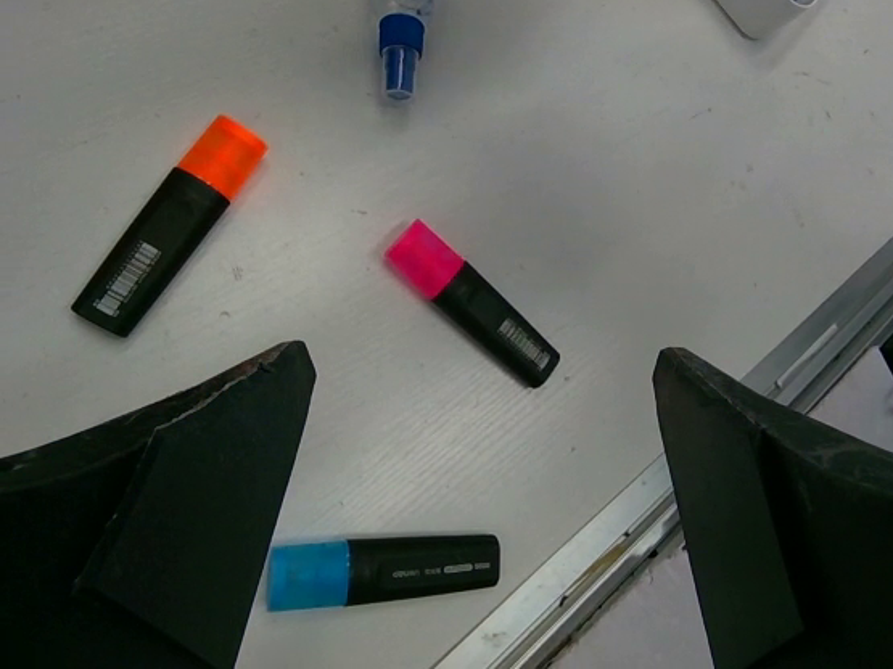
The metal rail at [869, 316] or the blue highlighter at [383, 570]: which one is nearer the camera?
blue highlighter
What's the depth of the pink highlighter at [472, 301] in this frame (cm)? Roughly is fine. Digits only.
31
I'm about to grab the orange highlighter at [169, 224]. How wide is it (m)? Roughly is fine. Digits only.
0.03
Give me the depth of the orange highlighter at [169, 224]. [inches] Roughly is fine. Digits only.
10
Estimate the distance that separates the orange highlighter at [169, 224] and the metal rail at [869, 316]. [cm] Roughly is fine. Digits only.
45
